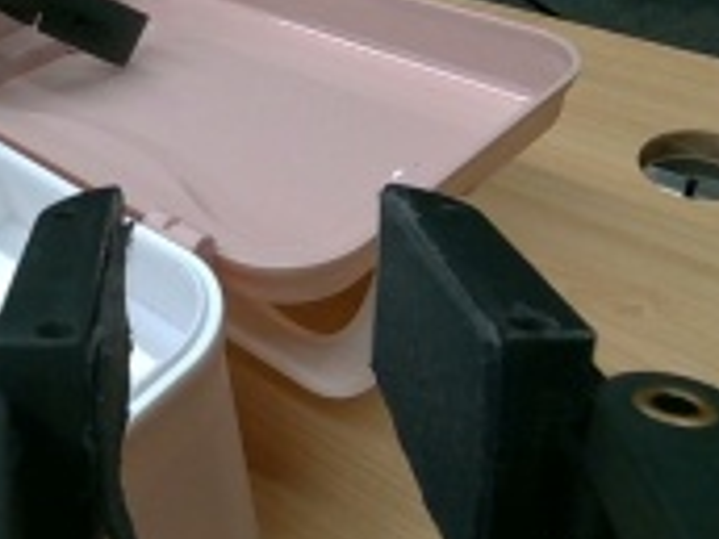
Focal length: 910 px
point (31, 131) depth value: 315 millimeters.
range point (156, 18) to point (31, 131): 102 millimeters.
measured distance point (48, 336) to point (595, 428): 42 millimeters.
